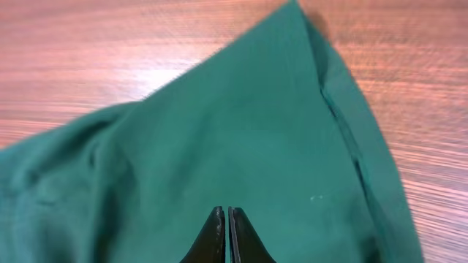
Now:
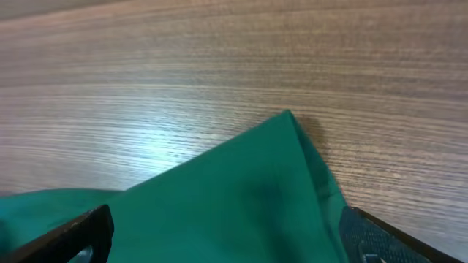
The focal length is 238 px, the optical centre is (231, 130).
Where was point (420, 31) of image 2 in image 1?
out of view
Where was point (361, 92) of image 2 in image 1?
out of view
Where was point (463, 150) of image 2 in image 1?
out of view
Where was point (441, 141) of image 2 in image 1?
out of view
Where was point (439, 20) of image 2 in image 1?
out of view
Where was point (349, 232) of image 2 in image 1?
on the gripper
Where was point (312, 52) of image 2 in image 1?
out of view
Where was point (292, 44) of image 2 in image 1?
out of view
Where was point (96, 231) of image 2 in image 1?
on the gripper
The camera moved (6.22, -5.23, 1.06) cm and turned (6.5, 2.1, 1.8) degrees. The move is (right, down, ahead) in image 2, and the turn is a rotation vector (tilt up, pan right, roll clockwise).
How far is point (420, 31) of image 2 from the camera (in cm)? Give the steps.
Same point in image 1: out of view, so can't triangulate
Depth by eye ≈ 15.6 cm
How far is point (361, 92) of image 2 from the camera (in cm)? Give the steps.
Same point in image 1: out of view, so can't triangulate
Depth by eye ≈ 16.1 cm
